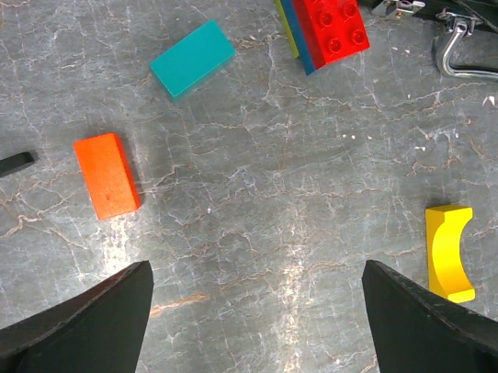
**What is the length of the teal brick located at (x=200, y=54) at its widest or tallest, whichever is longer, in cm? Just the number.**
5.0

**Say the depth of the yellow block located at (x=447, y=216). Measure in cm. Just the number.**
30.3

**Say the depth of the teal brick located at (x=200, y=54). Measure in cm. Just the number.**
24.9

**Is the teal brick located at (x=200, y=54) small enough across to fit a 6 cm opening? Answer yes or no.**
Yes.

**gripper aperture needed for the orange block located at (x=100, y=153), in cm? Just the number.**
2.8

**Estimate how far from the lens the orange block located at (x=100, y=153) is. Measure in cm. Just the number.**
24.5

